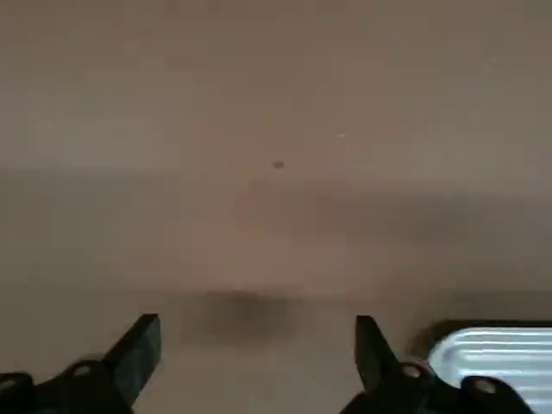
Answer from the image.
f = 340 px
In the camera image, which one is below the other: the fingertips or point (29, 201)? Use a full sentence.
The fingertips appear below point (29, 201) in the camera image.
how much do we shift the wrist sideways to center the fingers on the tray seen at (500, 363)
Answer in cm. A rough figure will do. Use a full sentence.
The left/right displacement of the tray seen at (500, 363) relative to the tool tip is 15 cm to the right.
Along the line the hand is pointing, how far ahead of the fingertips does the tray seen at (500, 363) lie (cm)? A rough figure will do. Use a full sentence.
Along the gripper's pointing direction, the tray seen at (500, 363) lies ahead of the fingertips by 5 cm.
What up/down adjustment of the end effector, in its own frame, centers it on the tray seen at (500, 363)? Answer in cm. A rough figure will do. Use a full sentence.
In the gripper's frame, the vertical correction needed to align with the tray seen at (500, 363) is 5 cm down.
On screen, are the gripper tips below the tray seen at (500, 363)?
No.
